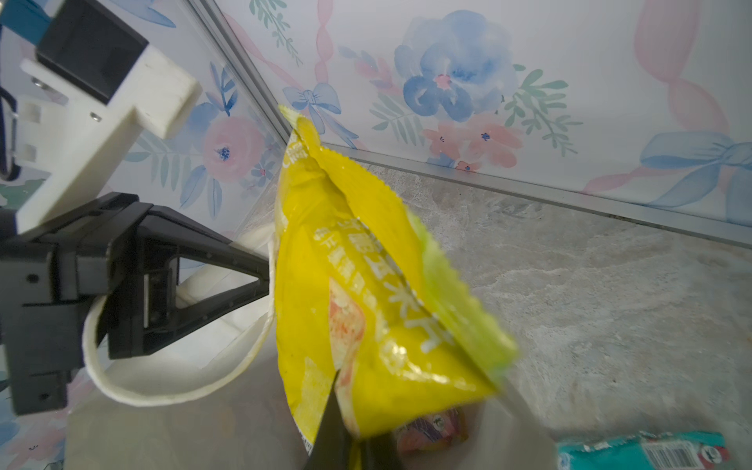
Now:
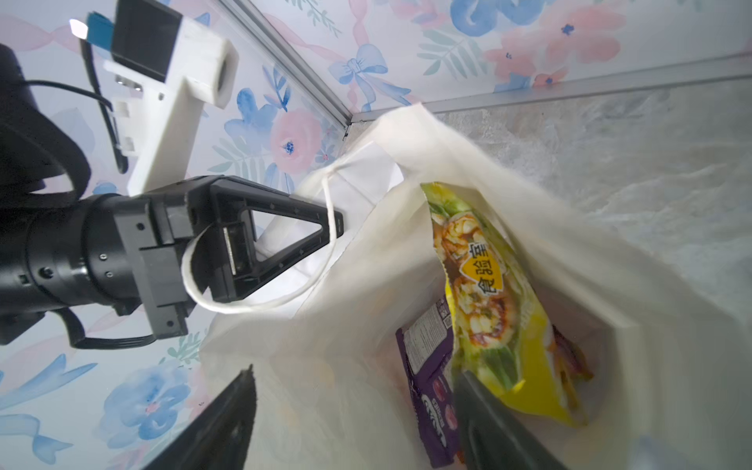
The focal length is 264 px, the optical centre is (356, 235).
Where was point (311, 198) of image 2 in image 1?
[253, 249]
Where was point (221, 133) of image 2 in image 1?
hidden
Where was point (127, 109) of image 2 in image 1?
[39, 113]
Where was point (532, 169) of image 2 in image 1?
[447, 238]
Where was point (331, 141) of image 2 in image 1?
[272, 157]
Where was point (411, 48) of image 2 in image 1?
[366, 103]
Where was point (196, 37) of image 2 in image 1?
[160, 70]
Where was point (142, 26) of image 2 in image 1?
[85, 38]
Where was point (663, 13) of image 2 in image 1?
[542, 151]
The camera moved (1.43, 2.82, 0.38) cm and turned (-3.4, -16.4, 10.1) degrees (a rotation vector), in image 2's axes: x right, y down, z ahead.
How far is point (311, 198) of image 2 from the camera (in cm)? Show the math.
Same point in image 1: (253, 249)
Lens distortion: small
With the camera's turn undone = (253, 249) rotated by (3.4, 16.4, -10.1) degrees = (335, 243)
Parallax in y = 243 - 198 = 45 px
Pixels from centre = 243 - 235 = 8 px
Depth = (focal length · move down - pixels from centre · move ahead) / parallax = (264 · 2.82 - 8 · 0.38) / 45 = (744.48 - 3.04) / 45 = 741.44 / 45 = 16.5 cm
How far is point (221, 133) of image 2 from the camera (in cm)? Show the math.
Same point in image 1: hidden, so can't triangulate
Depth by eye ≈ 50.1 cm
